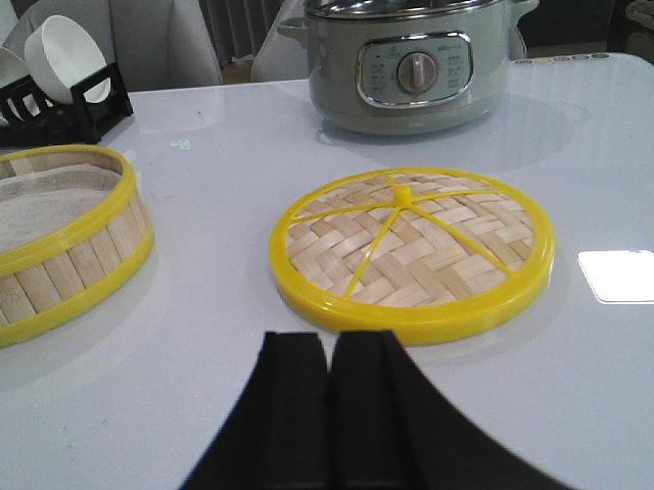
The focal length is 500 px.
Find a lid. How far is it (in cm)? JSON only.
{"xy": [423, 254], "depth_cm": 35.4}
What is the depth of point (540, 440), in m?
0.262
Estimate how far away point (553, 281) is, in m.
0.365
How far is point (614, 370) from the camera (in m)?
0.294
